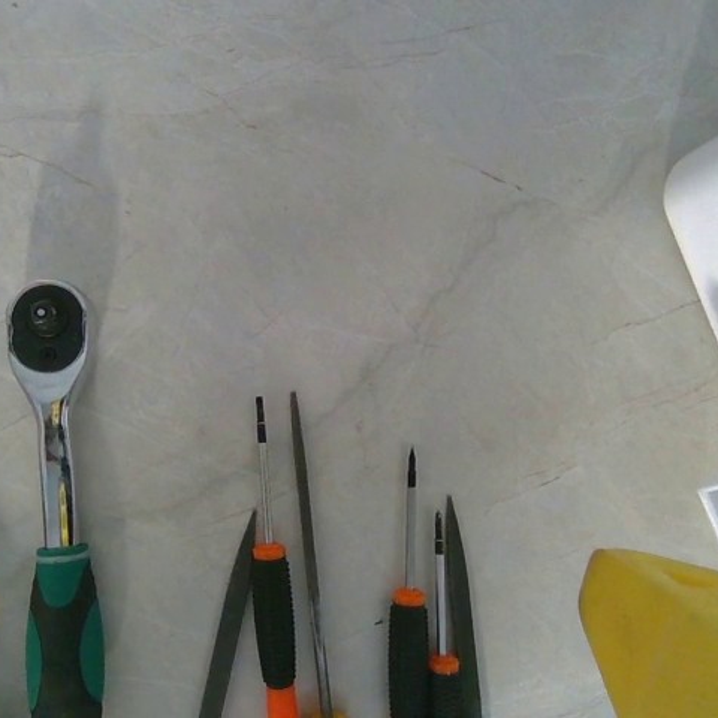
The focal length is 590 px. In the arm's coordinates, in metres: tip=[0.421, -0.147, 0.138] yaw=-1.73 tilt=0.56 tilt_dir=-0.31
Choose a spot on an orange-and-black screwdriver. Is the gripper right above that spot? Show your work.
Orange-and-black screwdriver: pixel (268, 569)
Going straight down, the gripper lands at: (254, 493)
Error right in the picture ≈ 0.005 m
Error up in the picture ≈ -0.025 m
Picture right, in the arm's axes = (cos(yaw), sin(yaw)) = (cos(-1.73), sin(-1.73)) = (-0.159, -0.987)
Picture up, in the arm's axes = (-sin(yaw), cos(yaw)) = (0.987, -0.159)
Move = error right · picture right + error up · picture up = 0.005 · (-0.159, -0.987) + (-0.025) · (0.987, -0.159) = (-0.025, -0.001) m
Goal = tip + move = (0.421, -0.147) + (-0.025, -0.001) = (0.396, -0.148) m
Distance to move = √((-0.025)² + (-0.001)²) = 0.025 m
Lined up (within 0.02 m)? 0.025 ≥ 0.02, so no
